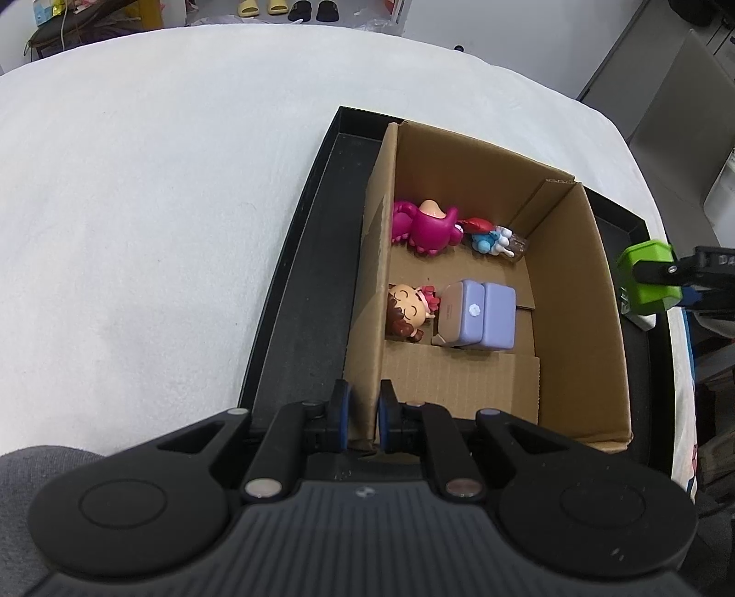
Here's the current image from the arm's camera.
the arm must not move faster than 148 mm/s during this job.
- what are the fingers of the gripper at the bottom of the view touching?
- they're at the near corner edge of the cardboard box.
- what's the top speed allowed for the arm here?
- the arm can go up to 148 mm/s.
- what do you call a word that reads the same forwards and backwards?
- a palindrome
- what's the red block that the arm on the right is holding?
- it's green, not red
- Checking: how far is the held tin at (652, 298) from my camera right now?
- The held tin at (652, 298) is at a depth of 7.9 inches.
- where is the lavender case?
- in the box, next to the brown-haired doll
